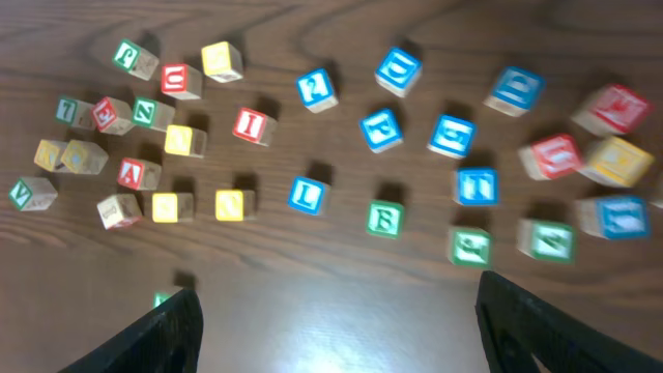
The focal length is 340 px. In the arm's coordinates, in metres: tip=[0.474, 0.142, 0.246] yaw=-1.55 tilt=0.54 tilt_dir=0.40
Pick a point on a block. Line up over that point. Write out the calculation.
Block: pixel (519, 87)
Going straight down, the gripper lands at: (383, 236)
Error right in the image ≈ 0.119 m
Error up in the image ≈ 0.132 m
Image right, in the arm's axes = (cos(yaw), sin(yaw)) = (cos(-1.55), sin(-1.55)) = (0.021, -1.000)
Image up, in the arm's axes = (-sin(yaw), cos(yaw)) = (1.000, 0.021)
Move = error right × image right + error up × image up = 0.119 × (0.021, -1.000) + 0.132 × (1.000, 0.021) = (0.134, -0.116) m
New position = tip + move = (0.474, 0.142) + (0.134, -0.116) = (0.608, 0.026) m
Length of the move = √(0.134² + (-0.116)²) = 0.177 m
Already lined up (within 0.02 m)? 0.177 ≥ 0.02, so no
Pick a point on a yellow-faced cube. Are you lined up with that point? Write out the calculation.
Yellow-faced cube: pixel (617, 161)
Going straight down, the gripper lands at: (383, 236)
Error right in the image ≈ 0.189 m
Error up in the image ≈ 0.067 m
Image right, in the arm's axes = (cos(yaw), sin(yaw)) = (cos(-1.55), sin(-1.55)) = (0.021, -1.000)
Image up, in the arm's axes = (-sin(yaw), cos(yaw)) = (1.000, 0.021)
Move = error right × image right + error up × image up = 0.189 × (0.021, -1.000) + 0.067 × (1.000, 0.021) = (0.071, -0.188) m
New position = tip + move = (0.474, 0.142) + (0.071, -0.188) = (0.545, -0.046) m
Length of the move = √(0.071² + (-0.188)²) = 0.201 m
Lined up (within 0.02 m)? 0.201 ≥ 0.02, so no
